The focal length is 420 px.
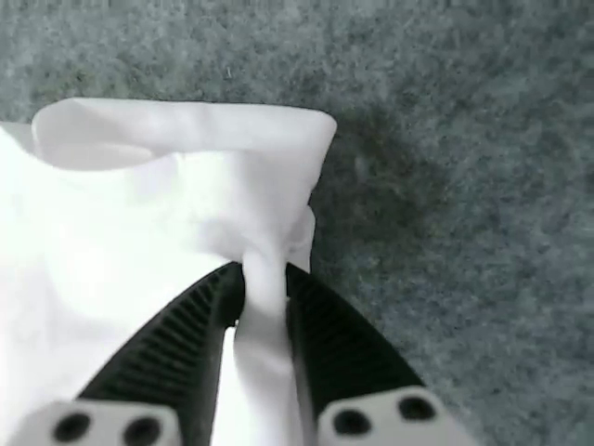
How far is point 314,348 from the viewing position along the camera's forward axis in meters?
0.10

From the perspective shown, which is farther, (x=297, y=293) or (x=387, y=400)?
(x=297, y=293)

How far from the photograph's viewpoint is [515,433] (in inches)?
4.73

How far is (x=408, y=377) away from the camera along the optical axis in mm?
85

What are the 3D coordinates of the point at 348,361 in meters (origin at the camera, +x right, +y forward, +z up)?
(0.012, 0.090, -0.031)

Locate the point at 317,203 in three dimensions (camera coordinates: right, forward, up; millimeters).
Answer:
(8, 132, 4)

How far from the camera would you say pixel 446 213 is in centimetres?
11.9

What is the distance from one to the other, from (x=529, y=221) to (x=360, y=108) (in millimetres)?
55

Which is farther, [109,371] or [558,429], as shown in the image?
[558,429]

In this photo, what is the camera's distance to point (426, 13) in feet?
0.37

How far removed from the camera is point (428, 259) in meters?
0.12

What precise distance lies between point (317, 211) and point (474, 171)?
4.6cm

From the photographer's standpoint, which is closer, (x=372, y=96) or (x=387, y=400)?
(x=387, y=400)

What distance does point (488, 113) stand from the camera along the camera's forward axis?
0.363ft

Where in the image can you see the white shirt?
[139, 233]

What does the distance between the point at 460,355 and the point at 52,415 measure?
0.339 feet

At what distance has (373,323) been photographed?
132mm
